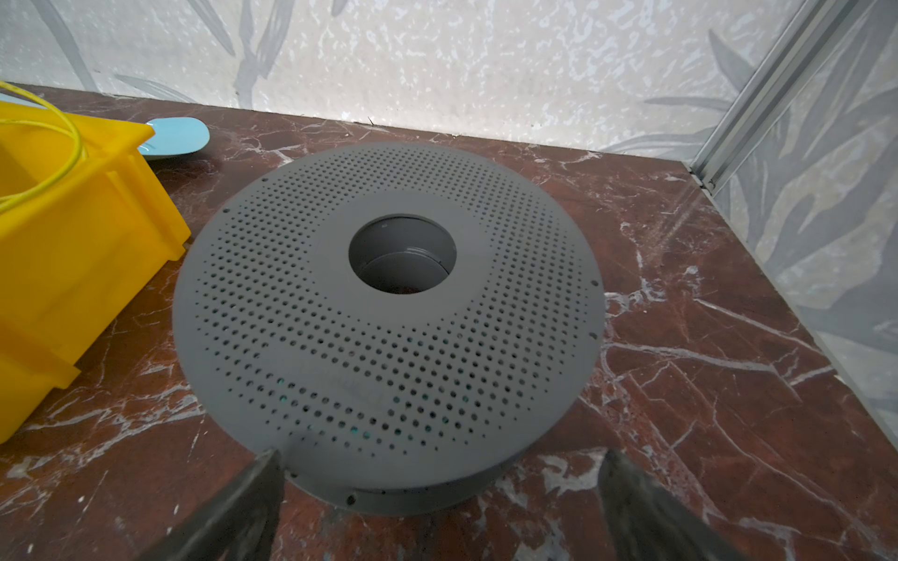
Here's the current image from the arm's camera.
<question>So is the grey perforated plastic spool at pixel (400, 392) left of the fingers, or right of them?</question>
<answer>left</answer>
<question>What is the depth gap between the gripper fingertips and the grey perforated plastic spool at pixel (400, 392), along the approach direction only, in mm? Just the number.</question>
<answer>25</answer>
